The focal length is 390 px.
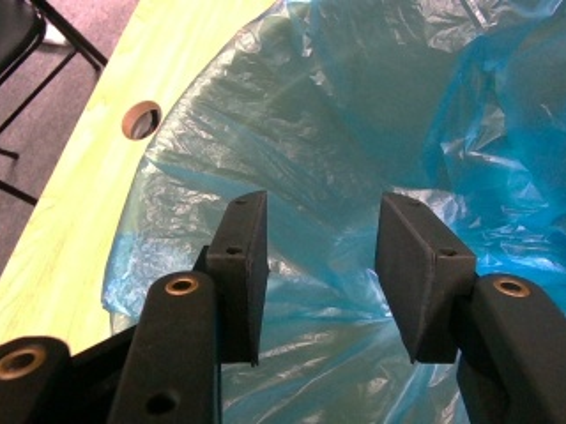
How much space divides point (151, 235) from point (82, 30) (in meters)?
1.679

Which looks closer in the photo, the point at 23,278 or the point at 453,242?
the point at 453,242

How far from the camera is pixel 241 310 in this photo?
77mm

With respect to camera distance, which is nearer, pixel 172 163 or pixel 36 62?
pixel 172 163

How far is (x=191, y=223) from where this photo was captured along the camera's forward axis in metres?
0.152

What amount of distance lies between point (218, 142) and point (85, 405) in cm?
11.3

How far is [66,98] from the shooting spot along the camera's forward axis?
136.2 cm

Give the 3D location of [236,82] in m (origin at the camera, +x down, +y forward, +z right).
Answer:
(-0.051, 0.151, -0.018)

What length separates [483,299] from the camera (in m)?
0.068

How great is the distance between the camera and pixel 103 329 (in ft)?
1.140

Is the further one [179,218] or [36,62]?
[36,62]

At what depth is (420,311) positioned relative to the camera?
8.0 cm

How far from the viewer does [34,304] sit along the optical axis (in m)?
0.377

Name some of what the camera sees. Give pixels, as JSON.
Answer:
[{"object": "blue bag", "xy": [407, 133]}]

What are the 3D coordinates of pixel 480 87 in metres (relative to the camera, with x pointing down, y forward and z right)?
(-0.055, 0.167, 0.087)

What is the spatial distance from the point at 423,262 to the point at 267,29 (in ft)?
0.367

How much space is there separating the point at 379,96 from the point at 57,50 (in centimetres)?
167.6

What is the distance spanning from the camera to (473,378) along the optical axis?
2.69 inches
